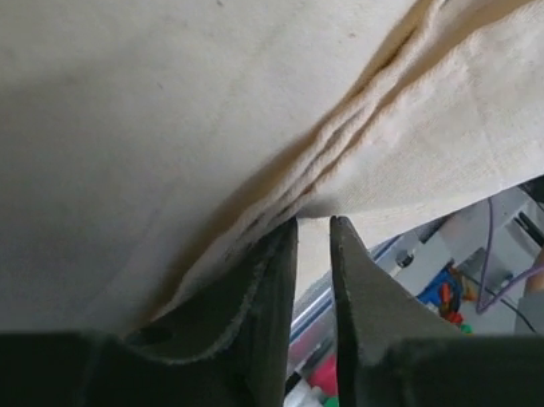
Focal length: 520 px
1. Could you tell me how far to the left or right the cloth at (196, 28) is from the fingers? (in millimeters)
10 millimeters to the left.
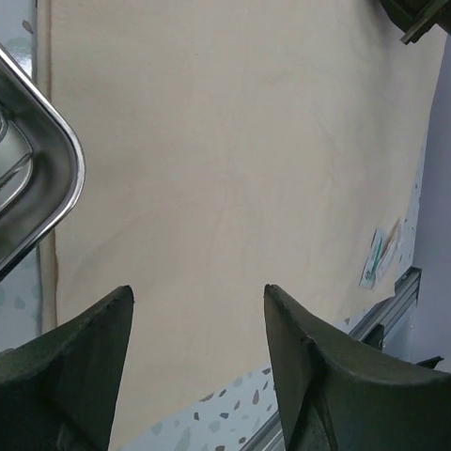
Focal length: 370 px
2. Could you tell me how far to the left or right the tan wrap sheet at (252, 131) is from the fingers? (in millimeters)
38 millimeters to the right.
